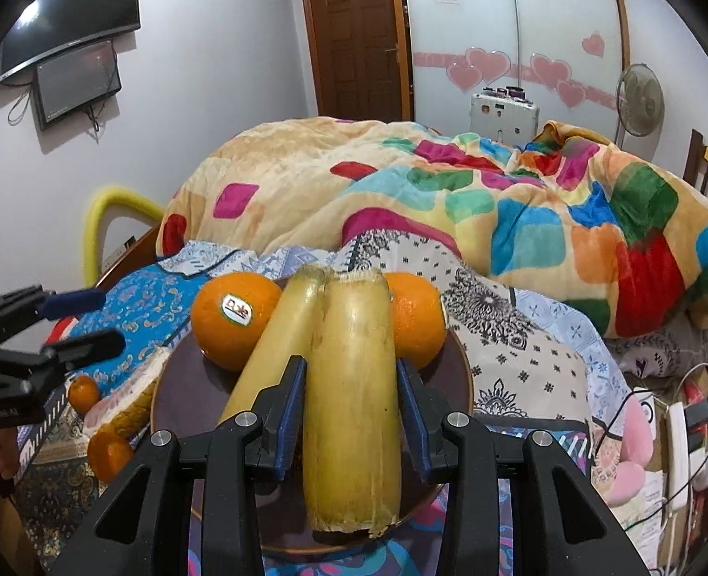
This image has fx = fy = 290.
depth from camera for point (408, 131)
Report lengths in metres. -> 0.753 metres
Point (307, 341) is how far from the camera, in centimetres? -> 12.6 centimetres
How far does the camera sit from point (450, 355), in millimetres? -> 159 millimetres
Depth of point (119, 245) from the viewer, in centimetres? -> 97.7 centimetres
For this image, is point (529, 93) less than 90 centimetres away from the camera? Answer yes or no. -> No
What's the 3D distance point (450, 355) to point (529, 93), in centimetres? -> 191.8 centimetres
